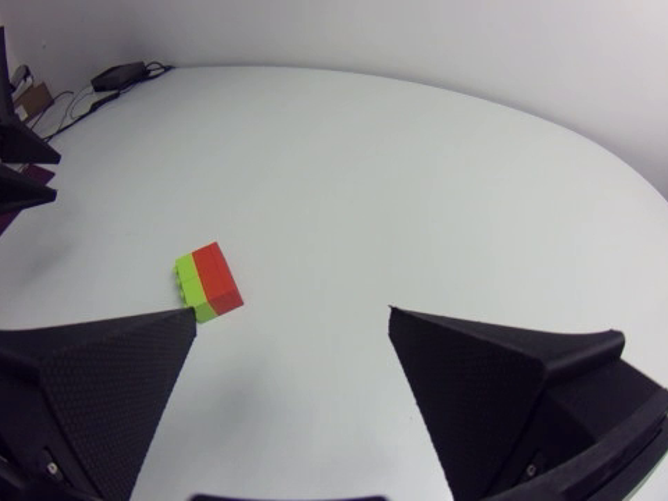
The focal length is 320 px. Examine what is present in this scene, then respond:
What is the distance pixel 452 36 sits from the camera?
0.484 metres

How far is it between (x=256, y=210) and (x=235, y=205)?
0.031 meters

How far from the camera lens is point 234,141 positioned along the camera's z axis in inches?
18.67

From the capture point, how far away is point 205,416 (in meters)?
0.225

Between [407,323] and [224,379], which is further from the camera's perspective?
[224,379]

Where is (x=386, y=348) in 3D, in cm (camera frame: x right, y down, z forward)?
(4.6, 8.4, 26.2)

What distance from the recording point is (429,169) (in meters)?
0.405

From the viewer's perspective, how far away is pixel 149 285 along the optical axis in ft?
1.009

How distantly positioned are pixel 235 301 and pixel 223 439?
0.127 metres

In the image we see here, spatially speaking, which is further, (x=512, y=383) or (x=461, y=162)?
(x=461, y=162)

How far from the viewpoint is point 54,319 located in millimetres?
274

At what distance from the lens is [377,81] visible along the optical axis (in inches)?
23.32

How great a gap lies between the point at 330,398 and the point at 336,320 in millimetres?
72

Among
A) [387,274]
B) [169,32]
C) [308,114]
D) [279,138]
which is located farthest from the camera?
[169,32]

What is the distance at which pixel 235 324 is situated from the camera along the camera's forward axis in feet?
0.919

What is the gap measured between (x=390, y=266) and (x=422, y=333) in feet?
0.748

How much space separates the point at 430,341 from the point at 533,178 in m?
0.427

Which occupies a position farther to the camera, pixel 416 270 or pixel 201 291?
pixel 416 270

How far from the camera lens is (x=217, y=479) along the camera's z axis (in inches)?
7.54

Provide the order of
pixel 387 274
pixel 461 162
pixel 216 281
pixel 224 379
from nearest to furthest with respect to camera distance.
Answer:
pixel 224 379
pixel 216 281
pixel 387 274
pixel 461 162

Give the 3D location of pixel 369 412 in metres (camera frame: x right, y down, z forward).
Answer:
(0.031, 0.129, 0.229)

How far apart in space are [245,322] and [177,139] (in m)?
0.398

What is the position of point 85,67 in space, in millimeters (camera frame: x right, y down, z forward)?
(-1127, -848, 941)
